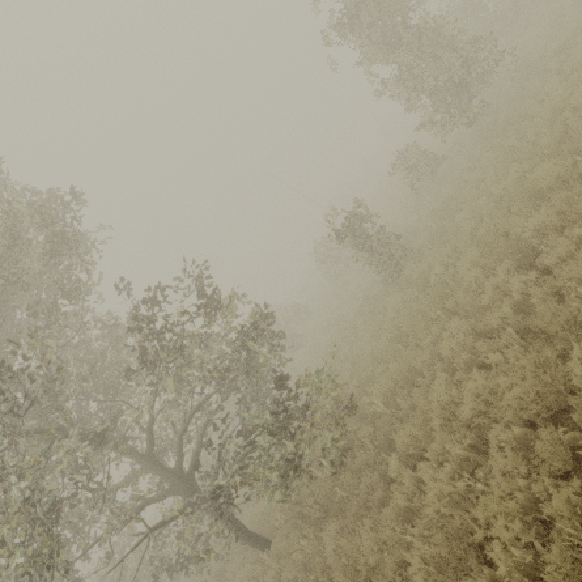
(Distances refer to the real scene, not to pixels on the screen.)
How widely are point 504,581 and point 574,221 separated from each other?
196 inches

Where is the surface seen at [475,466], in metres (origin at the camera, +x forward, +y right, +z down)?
(5.77, 2.56, 2.38)

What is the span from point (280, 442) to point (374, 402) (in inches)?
80.0

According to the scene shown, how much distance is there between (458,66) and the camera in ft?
38.4

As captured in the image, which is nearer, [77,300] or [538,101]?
[77,300]

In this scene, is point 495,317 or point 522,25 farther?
point 522,25

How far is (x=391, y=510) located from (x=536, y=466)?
247 centimetres

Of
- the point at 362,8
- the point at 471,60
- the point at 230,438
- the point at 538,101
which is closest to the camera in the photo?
the point at 230,438

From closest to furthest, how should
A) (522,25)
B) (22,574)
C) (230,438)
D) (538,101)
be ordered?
(22,574) < (230,438) < (538,101) < (522,25)

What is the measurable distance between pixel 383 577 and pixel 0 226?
31.6 feet

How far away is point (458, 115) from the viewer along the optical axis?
1248 centimetres

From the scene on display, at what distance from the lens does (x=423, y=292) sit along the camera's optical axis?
428 inches

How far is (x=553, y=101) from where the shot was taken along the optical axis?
28.9ft

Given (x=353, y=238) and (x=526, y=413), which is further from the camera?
(x=353, y=238)

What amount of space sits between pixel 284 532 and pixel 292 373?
11954 mm

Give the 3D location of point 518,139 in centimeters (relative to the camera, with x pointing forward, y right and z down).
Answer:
(1050, 618, -411)

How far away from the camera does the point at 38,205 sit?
10008mm

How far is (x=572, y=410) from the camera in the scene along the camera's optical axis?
4690 mm

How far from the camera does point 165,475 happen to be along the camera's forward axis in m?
10.1

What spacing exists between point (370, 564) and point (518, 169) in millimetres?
8075

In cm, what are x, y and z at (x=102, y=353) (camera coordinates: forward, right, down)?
(1269, -530, 172)

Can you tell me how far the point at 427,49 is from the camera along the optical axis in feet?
39.6
